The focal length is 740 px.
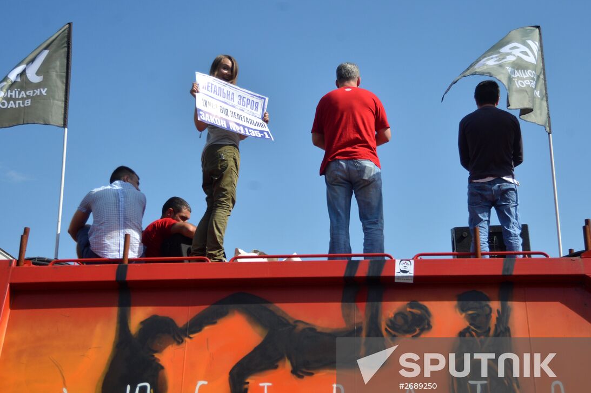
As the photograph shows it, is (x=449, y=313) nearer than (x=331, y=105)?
Yes

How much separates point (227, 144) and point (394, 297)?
7.89 ft

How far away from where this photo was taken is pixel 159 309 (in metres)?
4.57

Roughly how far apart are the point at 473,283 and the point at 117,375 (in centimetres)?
221

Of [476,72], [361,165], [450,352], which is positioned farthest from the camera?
[476,72]

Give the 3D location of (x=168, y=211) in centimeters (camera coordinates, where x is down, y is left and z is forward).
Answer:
(13, 116, 682)

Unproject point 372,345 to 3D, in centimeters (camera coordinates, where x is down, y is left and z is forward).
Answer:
(88, -45, 435)

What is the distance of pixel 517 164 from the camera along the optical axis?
6340 millimetres

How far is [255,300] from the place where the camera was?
4.52m

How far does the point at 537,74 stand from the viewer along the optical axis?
7.36 m

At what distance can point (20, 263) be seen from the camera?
15.7 feet

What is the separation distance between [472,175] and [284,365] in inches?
105

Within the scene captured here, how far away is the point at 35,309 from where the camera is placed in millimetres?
4683

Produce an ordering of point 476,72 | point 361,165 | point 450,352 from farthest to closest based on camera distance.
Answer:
point 476,72 > point 361,165 > point 450,352

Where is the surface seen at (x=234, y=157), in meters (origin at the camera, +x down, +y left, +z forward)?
(-0.33, 0.51, 6.23)

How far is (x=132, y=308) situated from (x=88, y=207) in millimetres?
2016

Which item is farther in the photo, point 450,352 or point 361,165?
point 361,165

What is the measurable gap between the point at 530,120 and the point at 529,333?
332 centimetres

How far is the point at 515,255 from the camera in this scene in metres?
5.81

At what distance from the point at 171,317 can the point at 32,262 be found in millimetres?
1087

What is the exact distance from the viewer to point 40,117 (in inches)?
290

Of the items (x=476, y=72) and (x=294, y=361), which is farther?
(x=476, y=72)

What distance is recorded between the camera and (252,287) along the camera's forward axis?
14.9 ft
